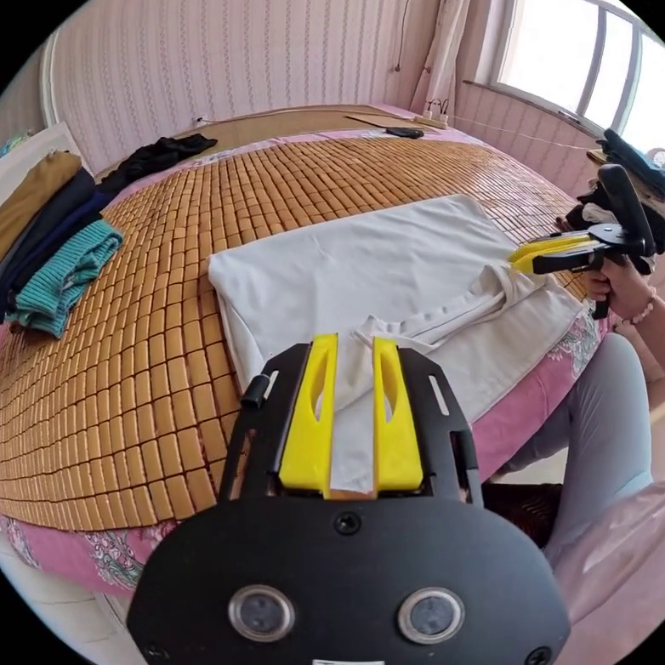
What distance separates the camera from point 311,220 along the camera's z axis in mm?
417

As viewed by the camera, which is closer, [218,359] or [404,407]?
[404,407]

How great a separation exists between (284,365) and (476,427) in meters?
0.225

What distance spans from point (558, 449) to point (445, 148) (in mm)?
1149

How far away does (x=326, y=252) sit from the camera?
33.6 centimetres

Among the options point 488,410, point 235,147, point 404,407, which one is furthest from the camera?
point 235,147

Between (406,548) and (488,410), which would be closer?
(406,548)

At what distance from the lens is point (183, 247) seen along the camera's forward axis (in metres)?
0.376

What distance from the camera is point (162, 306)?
11.68 inches

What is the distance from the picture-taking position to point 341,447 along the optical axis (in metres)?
0.202

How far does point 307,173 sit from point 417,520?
66.9 cm

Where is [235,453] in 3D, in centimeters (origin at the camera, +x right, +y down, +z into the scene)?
(-3.2, 3.8, 6.8)

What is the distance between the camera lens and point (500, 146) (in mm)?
1240

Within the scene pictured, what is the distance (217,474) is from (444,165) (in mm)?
939

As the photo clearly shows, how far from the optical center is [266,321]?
276mm

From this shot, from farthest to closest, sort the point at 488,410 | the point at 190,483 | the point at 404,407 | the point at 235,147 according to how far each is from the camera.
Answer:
1. the point at 235,147
2. the point at 488,410
3. the point at 190,483
4. the point at 404,407

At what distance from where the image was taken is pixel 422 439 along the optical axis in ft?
0.225

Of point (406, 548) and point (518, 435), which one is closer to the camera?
point (406, 548)

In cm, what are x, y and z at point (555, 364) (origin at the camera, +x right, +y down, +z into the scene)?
(32.3, 4.6, 25.0)

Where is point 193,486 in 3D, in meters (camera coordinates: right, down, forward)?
(-0.139, 0.148, 0.183)

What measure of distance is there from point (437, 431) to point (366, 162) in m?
0.729

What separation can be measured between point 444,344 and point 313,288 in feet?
0.574

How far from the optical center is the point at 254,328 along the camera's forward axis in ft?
0.878
